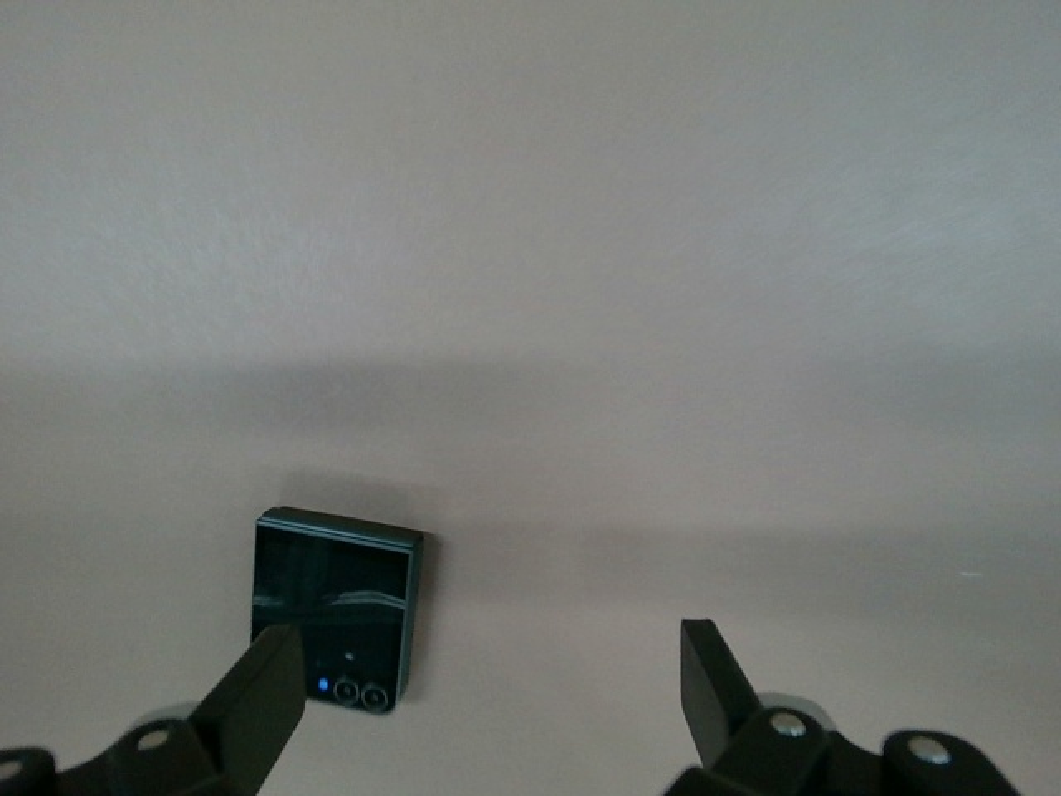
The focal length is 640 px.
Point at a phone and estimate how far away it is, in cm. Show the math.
Location: (335, 604)
Opposite edges: (319, 700), (342, 517)
Span in the image = sqrt((342 - 319)^2 + (700 - 517)^2) = 184 px
Physical span: about 8.1 cm
Depth = focal length * physical span / span in the image = 640 * 8.1 / 184 = 28.2 cm
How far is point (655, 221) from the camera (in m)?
0.249
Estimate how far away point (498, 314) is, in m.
0.262
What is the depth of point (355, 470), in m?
0.279
